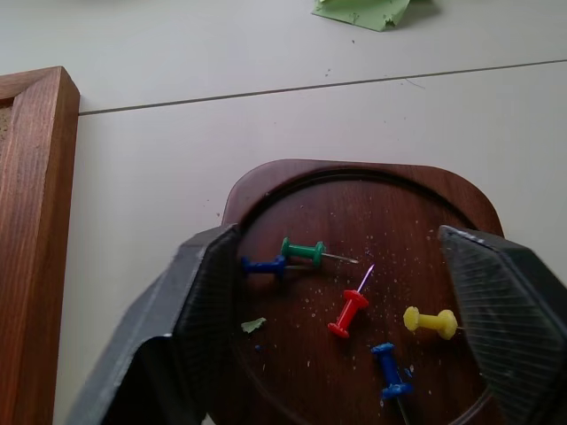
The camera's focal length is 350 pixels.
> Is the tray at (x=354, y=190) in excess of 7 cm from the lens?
yes
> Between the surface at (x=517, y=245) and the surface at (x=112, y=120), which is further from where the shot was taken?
My answer is the surface at (x=112, y=120).
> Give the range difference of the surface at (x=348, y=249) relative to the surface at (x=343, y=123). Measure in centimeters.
Approximately -4.0 cm.
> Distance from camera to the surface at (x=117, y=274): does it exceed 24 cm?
no
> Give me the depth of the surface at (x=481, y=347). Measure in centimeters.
It's 7.9 cm away.
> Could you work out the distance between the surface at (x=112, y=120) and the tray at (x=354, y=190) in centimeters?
It comes to 12.9 cm.
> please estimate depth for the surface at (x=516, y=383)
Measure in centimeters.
Roughly 6.7 cm from the viewpoint.
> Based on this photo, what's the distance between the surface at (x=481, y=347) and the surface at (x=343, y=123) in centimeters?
That's roughly 12.7 cm.
